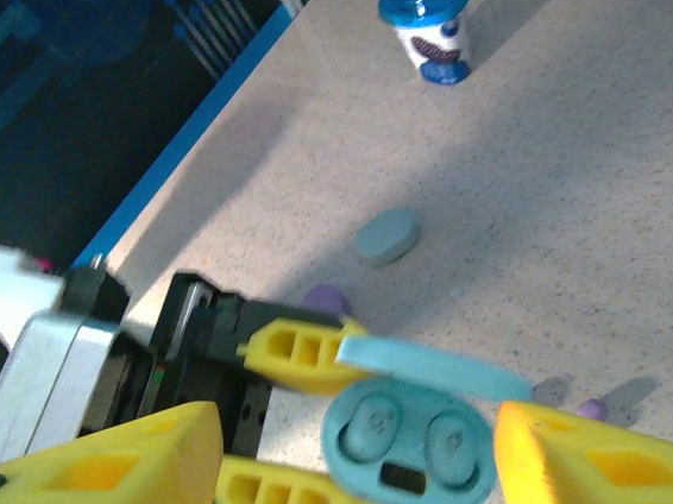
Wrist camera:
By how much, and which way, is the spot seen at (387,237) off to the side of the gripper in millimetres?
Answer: right: 31
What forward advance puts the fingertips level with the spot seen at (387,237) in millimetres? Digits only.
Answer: 319
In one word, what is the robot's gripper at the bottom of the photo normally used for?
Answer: Grasping
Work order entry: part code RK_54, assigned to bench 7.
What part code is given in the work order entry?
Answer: The part code is RK_54.
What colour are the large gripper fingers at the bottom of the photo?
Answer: The gripper fingers are yellow.
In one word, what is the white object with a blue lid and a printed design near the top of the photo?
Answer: Cup
